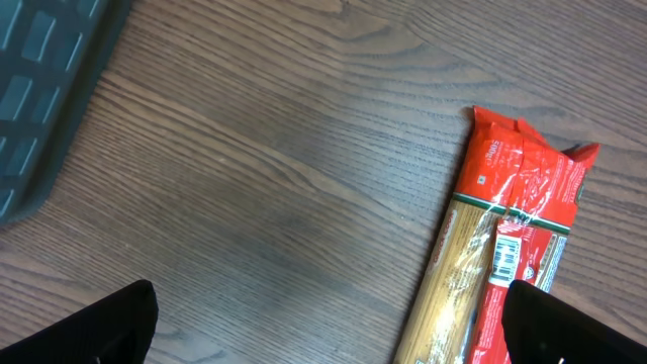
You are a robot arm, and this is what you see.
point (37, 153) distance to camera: 211 mm.
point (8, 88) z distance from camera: 169 mm.
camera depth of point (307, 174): 252 mm.
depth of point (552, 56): 247 mm.
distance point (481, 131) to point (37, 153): 297 mm.
